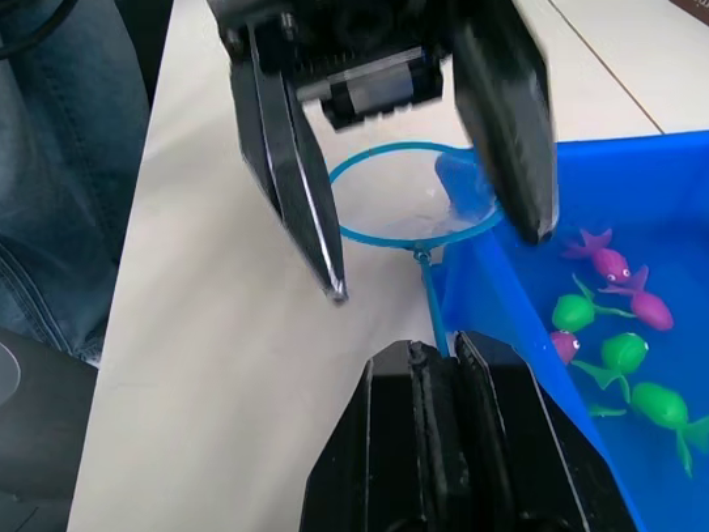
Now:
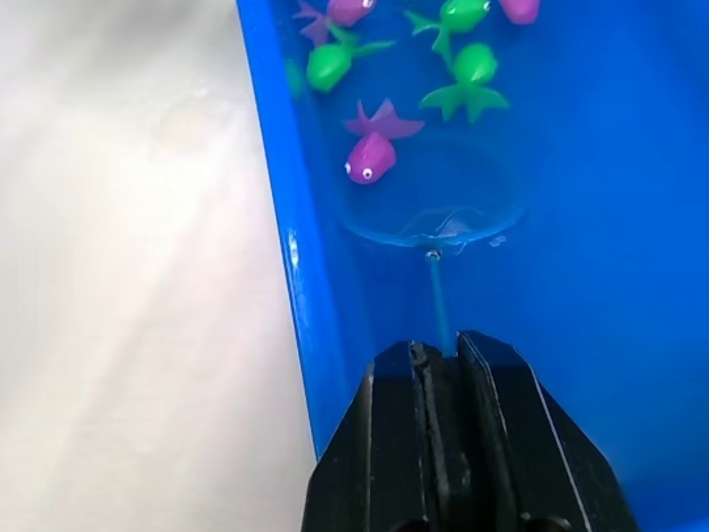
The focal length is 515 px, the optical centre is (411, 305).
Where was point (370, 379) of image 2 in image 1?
on the gripper
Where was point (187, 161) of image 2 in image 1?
hidden
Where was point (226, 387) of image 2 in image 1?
out of view
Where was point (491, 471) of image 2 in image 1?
on the gripper
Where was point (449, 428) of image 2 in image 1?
on the gripper
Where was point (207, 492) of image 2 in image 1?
out of view
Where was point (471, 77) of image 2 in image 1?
[664, 412]
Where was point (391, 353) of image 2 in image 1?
on the gripper
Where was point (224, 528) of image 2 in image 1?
out of view
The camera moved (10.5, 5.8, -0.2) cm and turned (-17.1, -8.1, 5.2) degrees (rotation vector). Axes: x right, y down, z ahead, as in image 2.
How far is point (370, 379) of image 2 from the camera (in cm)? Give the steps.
Match in image 1: it moves with the camera, so can't triangulate
Estimated depth ≈ 7.1 cm
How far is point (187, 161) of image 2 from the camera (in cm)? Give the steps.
Match in image 1: hidden, so can't triangulate
Estimated depth ≈ 23.4 cm
